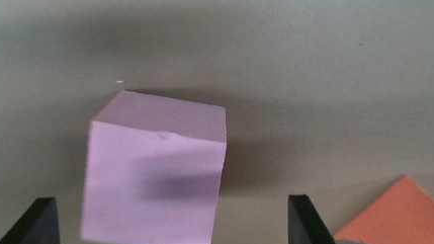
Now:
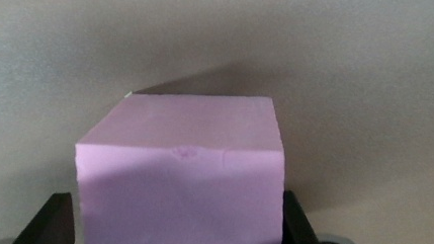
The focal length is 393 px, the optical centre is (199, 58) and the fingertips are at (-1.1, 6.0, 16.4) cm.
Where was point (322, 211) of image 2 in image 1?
[235, 197]
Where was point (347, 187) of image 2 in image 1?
[256, 184]
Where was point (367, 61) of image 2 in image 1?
[291, 99]
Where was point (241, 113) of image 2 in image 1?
[202, 115]
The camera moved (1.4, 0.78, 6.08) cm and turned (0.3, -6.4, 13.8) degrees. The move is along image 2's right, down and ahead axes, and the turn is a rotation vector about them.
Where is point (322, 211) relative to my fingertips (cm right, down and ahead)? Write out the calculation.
Same point in image 1: (235, 197)
Lens distortion: small
With the camera's turn undone = (235, 197) rotated by (-0.3, 6.4, -13.8) degrees = (313, 184)
Disparity in y = 184 - 211 = -27 px
Pixels from centre = 184 - 58 = 126 px
Depth = (focal length * move down - pixels from centre * move ahead) / disparity = (393 * 0.78 - 126 * 6.08) / (-27) = (306.54 - 766.08) / (-27) = -459.54 / (-27) = 17.0 cm
Right of the camera = (x - centre x) * depth / focal length = (322 - 199) * 17.0 / 393 = 5.3 cm
Down from the camera = (y - centre y) * depth / focal length = (211 - 58) * 17.0 / 393 = 6.6 cm
From the fingertips = (right, down, depth) - fingertips = (5.3, 6.6, 17.0) - (-1.1, 6.0, 16.4) = (6.4, 0.6, 0.6) cm
Is that point where the fingertips would close? no
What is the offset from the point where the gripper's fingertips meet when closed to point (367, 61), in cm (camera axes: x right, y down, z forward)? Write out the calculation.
Same point in image 1: (291, 99)
Lens distortion: small
With the camera's turn undone = (291, 99) rotated by (-0.3, 6.4, -13.8) degrees = (346, 73)
Disparity in x = 346 - 367 = -21 px
Pixels from centre = 346 - 199 = 147 px
Depth = (focal length * move right - pixels from centre * move ahead) / disparity = (393 * 1.4 - 147 * 6.08) / (-21) = (550.2 - 893.76) / (-21) = -343.56 / (-21) = 16.4 cm
Right of the camera = (x - centre x) * depth / focal length = (367 - 199) * 16.4 / 393 = 7.0 cm
Down from the camera = (y - centre y) * depth / focal length = (61 - 58) * 16.4 / 393 = 0.1 cm
From the fingertips = (right, down, depth) - fingertips = (7.0, 0.1, 16.4) - (-1.1, 6.0, 16.4) = (8.1, -5.9, 0.0) cm
Is that point where the fingertips would close? no
